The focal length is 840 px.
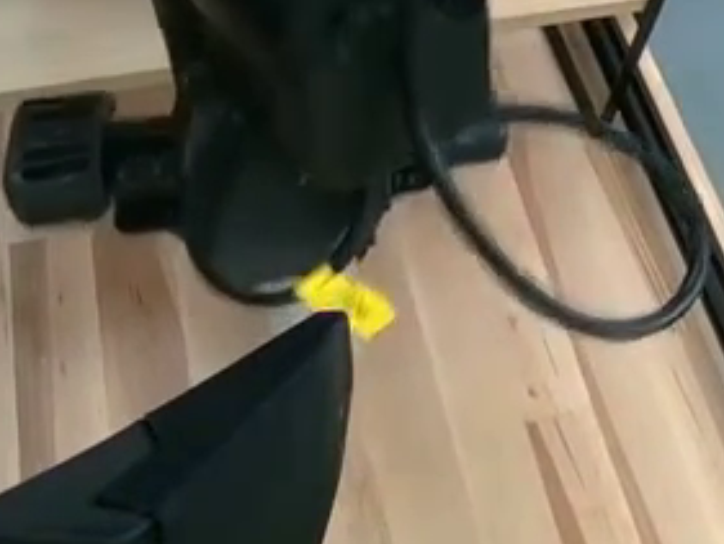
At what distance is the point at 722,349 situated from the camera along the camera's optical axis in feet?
1.678

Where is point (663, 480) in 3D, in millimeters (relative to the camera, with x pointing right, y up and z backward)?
(177, -124, -479)

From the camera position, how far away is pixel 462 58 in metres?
0.217

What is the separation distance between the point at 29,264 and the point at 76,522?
0.503m

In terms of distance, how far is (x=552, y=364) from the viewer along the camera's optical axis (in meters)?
0.509

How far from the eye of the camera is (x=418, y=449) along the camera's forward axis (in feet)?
1.605

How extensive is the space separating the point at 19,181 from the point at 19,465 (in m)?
0.226

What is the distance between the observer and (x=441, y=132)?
0.759 feet

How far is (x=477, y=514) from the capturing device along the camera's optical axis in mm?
474

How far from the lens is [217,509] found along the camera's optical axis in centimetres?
7.2

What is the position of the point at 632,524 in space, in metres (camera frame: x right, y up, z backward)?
(0.155, -0.145, -0.469)

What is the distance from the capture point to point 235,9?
0.718 feet

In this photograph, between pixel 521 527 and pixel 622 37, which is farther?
pixel 622 37

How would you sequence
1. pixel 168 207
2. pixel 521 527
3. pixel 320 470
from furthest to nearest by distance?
pixel 521 527, pixel 168 207, pixel 320 470

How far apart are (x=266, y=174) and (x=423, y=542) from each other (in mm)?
269

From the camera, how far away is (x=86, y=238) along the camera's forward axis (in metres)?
0.544

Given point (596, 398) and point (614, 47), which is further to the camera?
point (614, 47)

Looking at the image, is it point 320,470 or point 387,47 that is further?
point 387,47

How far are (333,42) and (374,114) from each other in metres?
0.026

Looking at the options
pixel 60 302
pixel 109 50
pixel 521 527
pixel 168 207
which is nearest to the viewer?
pixel 168 207

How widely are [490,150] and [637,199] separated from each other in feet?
0.880

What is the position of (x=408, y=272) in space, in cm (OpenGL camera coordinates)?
(3.1, 0.0, -53.5)

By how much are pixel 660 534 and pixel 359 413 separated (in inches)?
7.33
